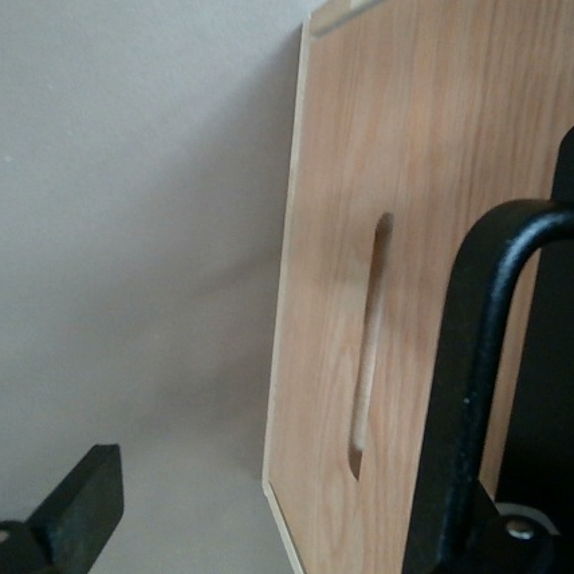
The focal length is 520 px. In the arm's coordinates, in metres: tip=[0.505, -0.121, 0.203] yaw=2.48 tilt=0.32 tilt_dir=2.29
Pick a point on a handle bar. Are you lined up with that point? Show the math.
Handle bar: at (480, 374)
Where the gripper would land: (194, 267)
Error right in the picture ≈ 0.025 m
Error up in the picture ≈ 0.043 m, ignoring height (the point only appears below the landing spot because of the viewpoint)
Picture right, in the arm's axes = (cos(yaw), sin(yaw)) = (cos(2.48), sin(2.48)) = (-0.789, 0.614)
Picture up, in the arm's axes = (-sin(yaw), cos(yaw)) = (-0.614, -0.789)
Move = error right × picture right + error up × picture up = 0.025 × (-0.789, 0.614) + 0.043 × (-0.614, -0.789) = (-0.046, -0.019) m
Goal = tip + move = (0.505, -0.121) + (-0.046, -0.019) = (0.459, -0.140) m
Length of the move = √((-0.046)² + (-0.019)²) = 0.050 m
Lined up (within 0.02 m)? 0.050 ≥ 0.02, so no
